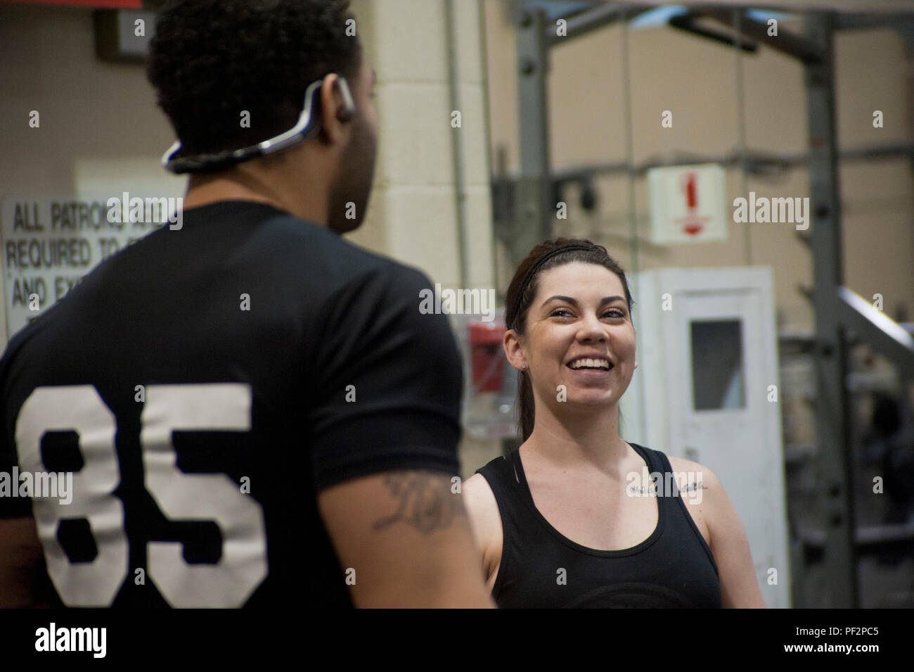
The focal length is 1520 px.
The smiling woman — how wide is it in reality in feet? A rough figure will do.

1 ft

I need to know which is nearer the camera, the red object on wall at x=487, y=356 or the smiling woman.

the smiling woman

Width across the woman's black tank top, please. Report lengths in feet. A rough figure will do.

1 ft

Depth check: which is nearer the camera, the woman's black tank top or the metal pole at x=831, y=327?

the woman's black tank top

